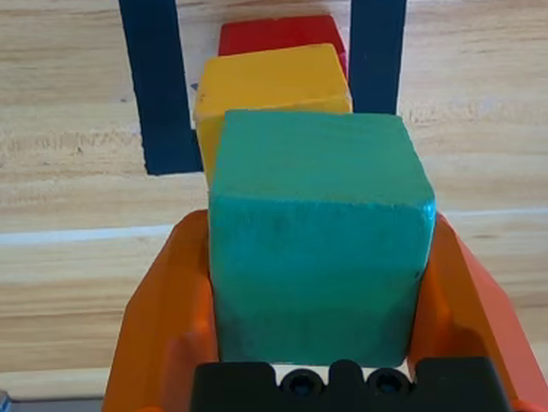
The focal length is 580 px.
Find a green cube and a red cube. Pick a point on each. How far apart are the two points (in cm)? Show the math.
Green cube: pixel (319, 237), depth ~ 10.7 cm
Red cube: pixel (281, 36), depth ~ 19.2 cm
Difference across the image ~ 6.1 cm
Depth difference = 19.2 - 10.7 = 8.5 cm
Straight-line distance = sqrt(difference across the image**2 + depth difference**2) = sqrt(6.1**2 + 8.5**2) = 10.5 cm
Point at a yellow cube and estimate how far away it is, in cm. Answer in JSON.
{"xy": [272, 91], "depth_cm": 14.6}
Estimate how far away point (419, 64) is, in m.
0.219
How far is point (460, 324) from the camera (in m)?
0.098
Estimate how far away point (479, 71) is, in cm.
22.1
